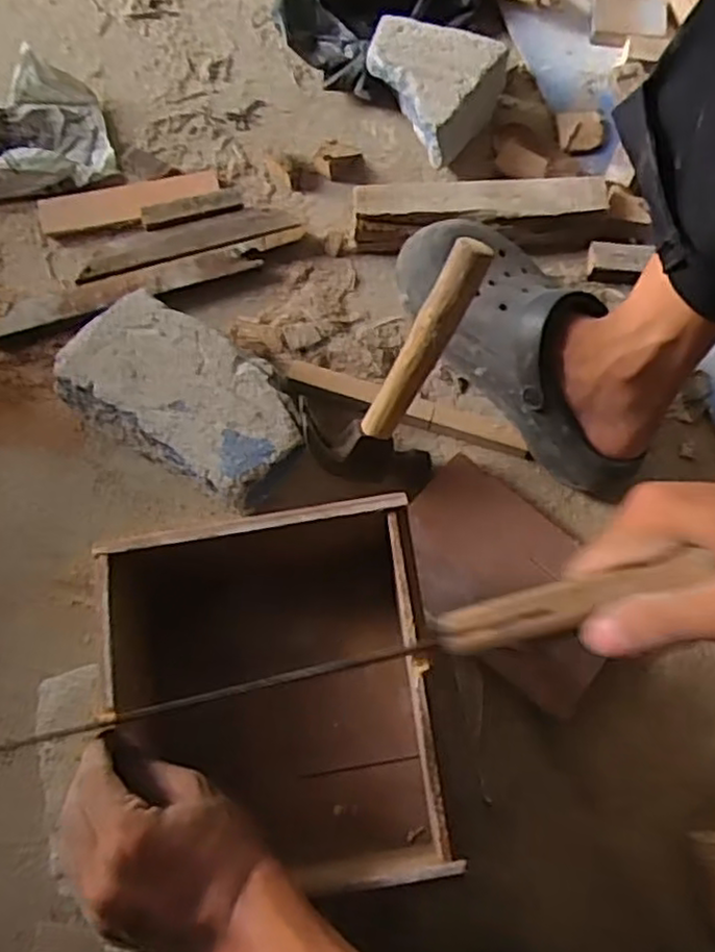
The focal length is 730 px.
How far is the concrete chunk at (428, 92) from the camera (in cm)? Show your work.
Opposite edges: (437, 26), (437, 169)
True span ≈ 14.6 cm
Apparent span = 169 - 26 = 143 px
Distance = focal length · true span / apparent span = 730 · 14.6 / 143 = 74.5 cm
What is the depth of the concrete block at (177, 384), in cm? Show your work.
Opposite edges: (83, 327), (282, 462)
True span ≈ 20.7 cm
Apparent span = √((282 - 83)² + (462 - 327)²) = 240 px
Distance = focal length · true span / apparent span = 730 · 20.7 / 240 = 63.0 cm
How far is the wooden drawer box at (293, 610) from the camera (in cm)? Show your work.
Opposite edges: (253, 517), (313, 894)
True span ≈ 24.5 cm
Apparent span = √((313 - 253)² + (894 - 517)²) = 382 px
Distance = focal length · true span / apparent span = 730 · 24.5 / 382 = 46.8 cm
